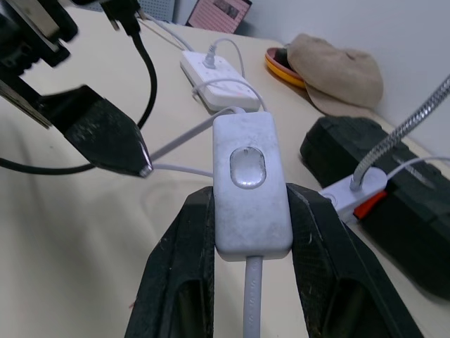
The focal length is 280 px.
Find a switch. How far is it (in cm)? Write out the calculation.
Position in the image: (252, 186)
Endpoints: (230, 168), (265, 168)
Apparent size = 265 - 230 = 35 px
True size ≈ 1.2 cm
Distance = focal length · true size / apparent size = 280 · 1.2 / 35 = 9.6 cm
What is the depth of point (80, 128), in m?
0.142
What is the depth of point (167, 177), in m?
0.294
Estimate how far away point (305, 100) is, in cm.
60.5
